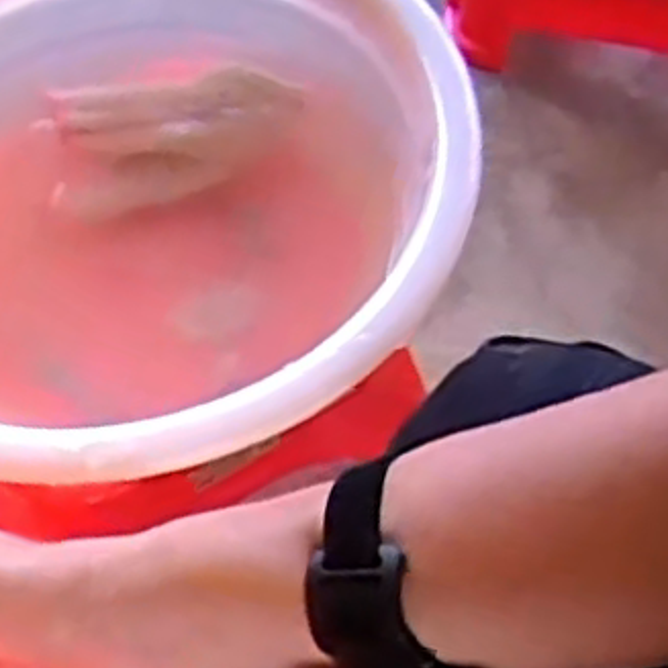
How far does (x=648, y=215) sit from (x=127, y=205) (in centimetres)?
60.2

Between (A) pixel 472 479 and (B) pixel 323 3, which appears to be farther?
(B) pixel 323 3

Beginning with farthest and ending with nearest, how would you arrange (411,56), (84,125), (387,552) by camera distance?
1. (84,125)
2. (411,56)
3. (387,552)

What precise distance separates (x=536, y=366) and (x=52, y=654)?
0.218 metres

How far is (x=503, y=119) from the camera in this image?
1.234 m

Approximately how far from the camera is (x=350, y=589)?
1.379 ft

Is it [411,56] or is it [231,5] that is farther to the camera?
[231,5]

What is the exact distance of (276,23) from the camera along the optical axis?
0.780m

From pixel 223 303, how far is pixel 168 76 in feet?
0.533

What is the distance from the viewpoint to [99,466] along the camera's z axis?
1.850 feet

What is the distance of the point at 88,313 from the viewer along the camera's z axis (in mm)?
738

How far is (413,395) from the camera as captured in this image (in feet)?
2.690

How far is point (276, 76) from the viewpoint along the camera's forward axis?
779 millimetres

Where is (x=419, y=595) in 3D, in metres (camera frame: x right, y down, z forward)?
(0.028, 0.084, 0.406)

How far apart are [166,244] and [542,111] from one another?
0.601 meters

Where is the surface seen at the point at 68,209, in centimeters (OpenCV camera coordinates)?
(-16.3, -7.7, 75.2)

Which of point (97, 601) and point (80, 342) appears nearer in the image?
point (97, 601)

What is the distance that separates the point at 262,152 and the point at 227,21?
94 millimetres

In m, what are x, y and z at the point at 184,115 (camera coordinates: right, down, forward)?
(-0.095, -0.140, 0.779)

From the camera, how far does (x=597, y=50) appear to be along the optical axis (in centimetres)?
124.8

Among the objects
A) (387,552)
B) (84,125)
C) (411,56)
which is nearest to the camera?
(387,552)

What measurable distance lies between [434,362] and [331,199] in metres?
0.397

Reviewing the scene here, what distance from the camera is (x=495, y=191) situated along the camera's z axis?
3.991 feet
